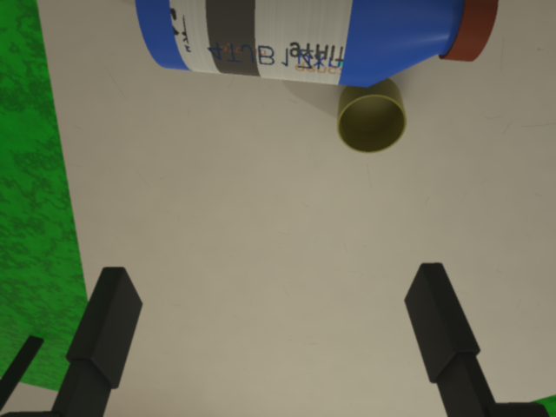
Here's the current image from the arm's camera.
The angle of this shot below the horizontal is 44 degrees.
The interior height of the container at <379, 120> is 2 cm.
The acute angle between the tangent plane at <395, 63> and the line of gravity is 50 degrees.
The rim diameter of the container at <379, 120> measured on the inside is 4 cm.
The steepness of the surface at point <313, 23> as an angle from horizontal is 11 degrees.
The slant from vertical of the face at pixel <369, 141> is 0 degrees.
